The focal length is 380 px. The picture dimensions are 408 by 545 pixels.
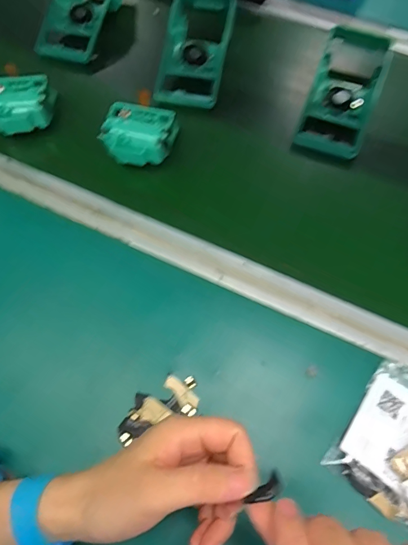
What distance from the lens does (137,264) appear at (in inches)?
24.61

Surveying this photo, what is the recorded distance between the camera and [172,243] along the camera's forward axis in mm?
417

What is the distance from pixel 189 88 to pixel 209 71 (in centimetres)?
3.3

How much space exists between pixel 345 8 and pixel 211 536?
71.7cm

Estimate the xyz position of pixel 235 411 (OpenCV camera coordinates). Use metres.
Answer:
(0.029, 0.126, 0.351)

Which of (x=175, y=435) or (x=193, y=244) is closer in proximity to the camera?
(x=175, y=435)

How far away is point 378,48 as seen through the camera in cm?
49.3

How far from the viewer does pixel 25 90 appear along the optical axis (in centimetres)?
45.9

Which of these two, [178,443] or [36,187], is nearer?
[178,443]

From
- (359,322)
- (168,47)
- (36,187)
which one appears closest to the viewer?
(359,322)

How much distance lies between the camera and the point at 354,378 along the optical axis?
354mm

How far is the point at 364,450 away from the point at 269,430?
0.08m

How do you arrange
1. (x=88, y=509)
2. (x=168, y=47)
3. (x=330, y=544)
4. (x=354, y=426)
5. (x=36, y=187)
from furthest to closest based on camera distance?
(x=168, y=47) > (x=36, y=187) > (x=354, y=426) > (x=88, y=509) > (x=330, y=544)

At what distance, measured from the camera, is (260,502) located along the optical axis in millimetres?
227

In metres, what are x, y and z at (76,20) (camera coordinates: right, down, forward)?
(-0.176, -0.348, 0.529)

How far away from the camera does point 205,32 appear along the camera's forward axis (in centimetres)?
56.7

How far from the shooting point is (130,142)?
43.3 centimetres

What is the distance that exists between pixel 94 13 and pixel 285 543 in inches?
24.69

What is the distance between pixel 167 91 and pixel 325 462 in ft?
1.50

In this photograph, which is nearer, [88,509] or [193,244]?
[88,509]

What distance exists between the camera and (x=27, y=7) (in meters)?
0.80

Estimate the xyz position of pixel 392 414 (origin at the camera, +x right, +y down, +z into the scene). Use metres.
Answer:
(0.167, 0.126, 0.341)
